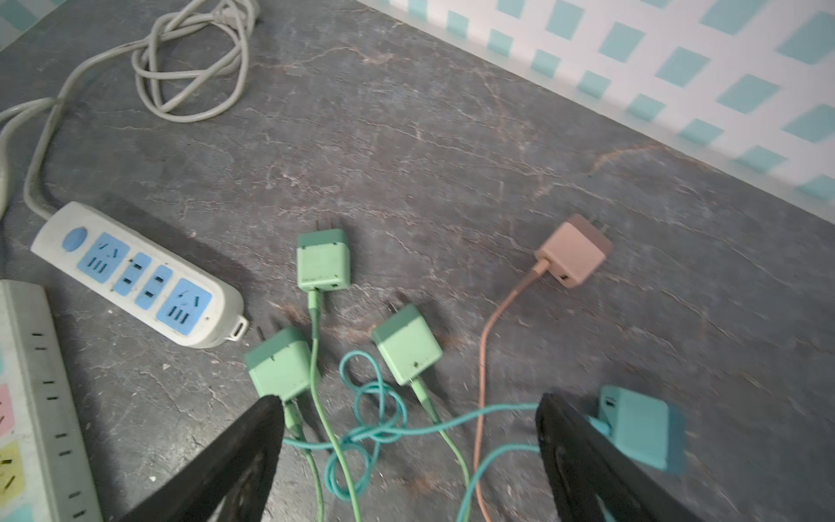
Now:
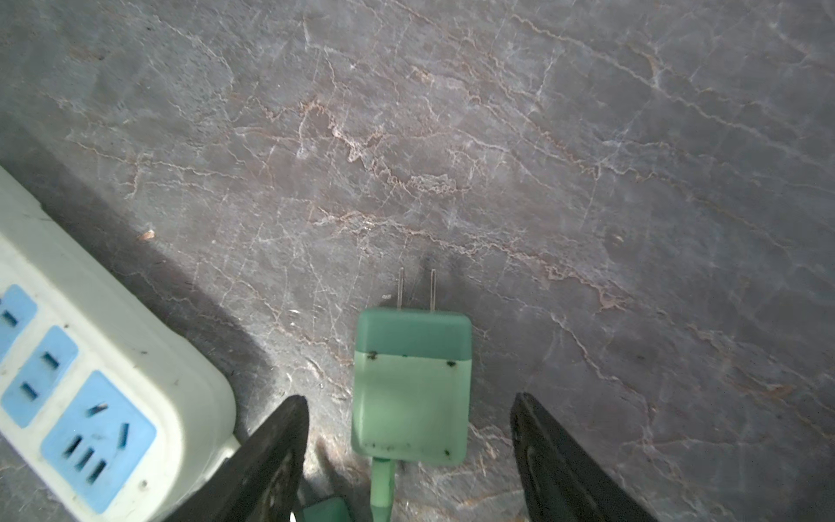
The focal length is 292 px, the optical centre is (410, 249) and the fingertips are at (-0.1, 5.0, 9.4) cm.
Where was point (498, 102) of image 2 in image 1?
[355, 153]
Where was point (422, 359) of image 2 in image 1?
[323, 244]
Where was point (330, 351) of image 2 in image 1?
[288, 268]
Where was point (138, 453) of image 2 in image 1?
[203, 306]
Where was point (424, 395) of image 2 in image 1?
[324, 256]
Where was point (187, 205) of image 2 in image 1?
[212, 218]
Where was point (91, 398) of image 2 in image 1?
[180, 289]
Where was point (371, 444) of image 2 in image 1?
[305, 280]
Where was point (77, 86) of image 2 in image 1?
[151, 174]
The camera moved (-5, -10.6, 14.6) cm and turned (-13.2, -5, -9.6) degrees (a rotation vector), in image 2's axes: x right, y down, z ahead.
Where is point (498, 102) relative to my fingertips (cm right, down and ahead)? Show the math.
In image 1: (355, 153)
Lens distortion: small
Without the rotation = (355, 153) rotated by (13.2, 5, 9.6) degrees = (401, 66)
Shift in x = 401 - 498 = -97 px
Pixels from centre = 401 - 410 = -9 px
Depth = (focal length * move right - pixels from centre * move ahead) / shift = (292 * (-5) - (-9) * 14.6) / (-97) = (-1460 - (-131.4)) / (-97) = -1328.6 / (-97) = 13.7 cm
Right of the camera ~ 4.1 cm
Down from the camera ~ -6.5 cm
Offset = (right, down, depth) - fingertips = (4.1, -6.5, 13.7) - (-0.1, 5.0, 9.4) = (4.2, -11.5, 4.3) cm
Between the fingers? no
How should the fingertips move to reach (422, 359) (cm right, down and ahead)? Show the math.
In image 1: (323, 244)
Lens distortion: small
Without the rotation = (323, 244) rotated by (13.2, 5, 9.6) degrees = (355, 164)
Shift in y = 164 - 359 = -195 px
Pixels from centre = 164 - 249 = -85 px
Depth = (focal length * move down - pixels from centre * move ahead) / shift = (292 * (-10.6) - (-85) * 14.6) / (-195) = (-3095.2 - (-1241)) / (-195) = -1854.2 / (-195) = 9.5 cm
Right of the camera ~ 0.4 cm
Down from the camera ~ 3.3 cm
Offset = (right, down, depth) - fingertips = (0.4, 3.3, 9.5) - (-0.1, 5.0, 9.4) = (0.5, -1.7, 0.1) cm
Between the fingers? maybe
